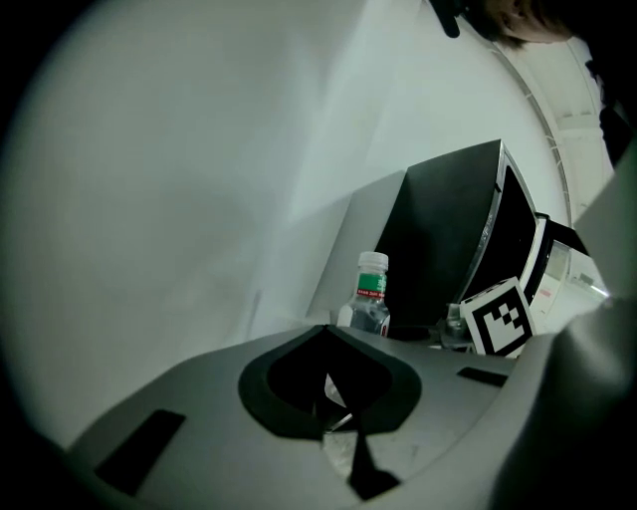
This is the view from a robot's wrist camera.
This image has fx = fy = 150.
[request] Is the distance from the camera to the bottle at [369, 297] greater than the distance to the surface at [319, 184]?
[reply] no
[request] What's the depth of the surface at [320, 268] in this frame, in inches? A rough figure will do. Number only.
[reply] 19
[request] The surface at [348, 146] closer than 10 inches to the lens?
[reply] no
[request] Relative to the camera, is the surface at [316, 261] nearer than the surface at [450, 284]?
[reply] no
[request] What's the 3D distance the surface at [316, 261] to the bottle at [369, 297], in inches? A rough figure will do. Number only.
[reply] 13
